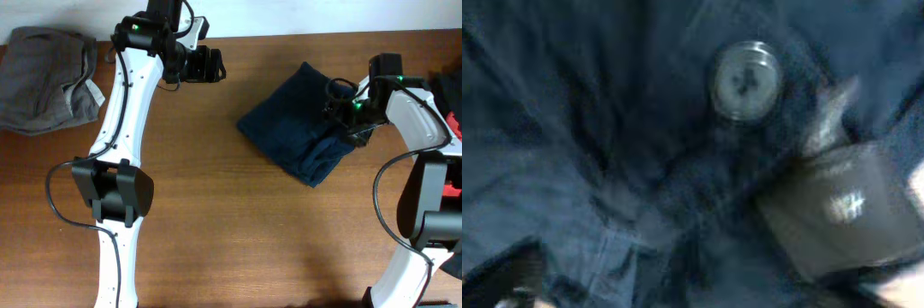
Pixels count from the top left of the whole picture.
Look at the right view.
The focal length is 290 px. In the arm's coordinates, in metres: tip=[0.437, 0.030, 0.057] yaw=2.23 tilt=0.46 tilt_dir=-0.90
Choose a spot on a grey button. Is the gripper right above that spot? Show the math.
Grey button: pixel (745, 78)
Where the gripper would land: (704, 175)
Offset right in the picture ≈ 0.011 m
Offset up in the picture ≈ 0.046 m
Picture right, in the arm's axes = (cos(yaw), sin(yaw)) = (cos(2.23), sin(2.23)) = (-0.612, 0.790)
Picture up, in the arm's axes = (-sin(yaw), cos(yaw)) = (-0.790, -0.612)
Move = offset right * picture right + offset up * picture up = 0.011 * (-0.612, 0.790) + 0.046 * (-0.790, -0.612) = (-0.043, -0.019) m
New position = tip + move = (0.437, 0.030) + (-0.043, -0.019) = (0.394, 0.011) m
Length of the move = sqrt((-0.043)^2 + (-0.019)^2) = 0.047 m
Lined up (within 0.02 m)? 0.047 >= 0.02, so no
